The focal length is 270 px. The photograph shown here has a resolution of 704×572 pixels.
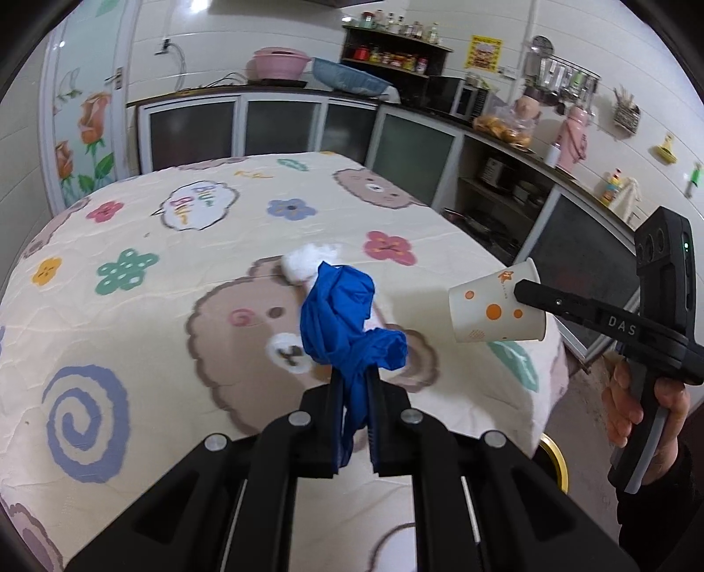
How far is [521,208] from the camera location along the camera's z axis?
118.9 centimetres

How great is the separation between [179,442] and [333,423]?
0.148m

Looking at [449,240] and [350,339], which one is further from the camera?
[449,240]

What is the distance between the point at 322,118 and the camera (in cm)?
125.8

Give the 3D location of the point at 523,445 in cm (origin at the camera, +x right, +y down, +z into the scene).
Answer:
(17.4, 14.9, 20.4)

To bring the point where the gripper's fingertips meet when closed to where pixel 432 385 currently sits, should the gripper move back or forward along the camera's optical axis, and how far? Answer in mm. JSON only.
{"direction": "forward", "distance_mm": 97}

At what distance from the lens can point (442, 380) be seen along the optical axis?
23.3 cm

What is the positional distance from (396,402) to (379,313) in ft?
0.648

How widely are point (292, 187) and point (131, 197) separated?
33.6 centimetres

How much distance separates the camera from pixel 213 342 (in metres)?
0.215

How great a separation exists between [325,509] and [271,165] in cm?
65.4

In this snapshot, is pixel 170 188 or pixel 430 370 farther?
pixel 170 188

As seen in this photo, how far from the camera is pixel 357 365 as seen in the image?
10.1 cm

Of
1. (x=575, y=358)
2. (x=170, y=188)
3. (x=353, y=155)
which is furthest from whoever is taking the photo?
(x=353, y=155)

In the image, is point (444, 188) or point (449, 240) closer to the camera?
point (449, 240)

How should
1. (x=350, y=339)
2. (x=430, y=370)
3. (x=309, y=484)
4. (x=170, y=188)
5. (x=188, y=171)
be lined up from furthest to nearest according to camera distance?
1. (x=188, y=171)
2. (x=170, y=188)
3. (x=430, y=370)
4. (x=309, y=484)
5. (x=350, y=339)

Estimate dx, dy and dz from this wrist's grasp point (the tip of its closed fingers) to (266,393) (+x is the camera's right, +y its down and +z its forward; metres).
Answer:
(-0.066, 0.038, 0.063)

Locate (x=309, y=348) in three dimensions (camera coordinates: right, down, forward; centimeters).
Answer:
(-1.8, 2.1, 11.5)

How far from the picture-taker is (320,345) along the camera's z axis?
4.18 inches

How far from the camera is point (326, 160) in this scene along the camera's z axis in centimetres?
66.7

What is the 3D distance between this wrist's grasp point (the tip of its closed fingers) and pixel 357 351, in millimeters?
31

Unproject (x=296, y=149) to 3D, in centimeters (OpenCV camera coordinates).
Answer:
(-31.0, -84.0, 133.3)

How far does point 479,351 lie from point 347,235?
0.797 feet

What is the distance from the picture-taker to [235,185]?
460 mm

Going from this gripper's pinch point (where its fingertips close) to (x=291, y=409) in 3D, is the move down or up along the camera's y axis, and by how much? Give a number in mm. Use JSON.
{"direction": "down", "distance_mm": 48}

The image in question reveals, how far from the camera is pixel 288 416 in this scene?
0.256 ft

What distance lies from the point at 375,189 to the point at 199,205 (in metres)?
0.370
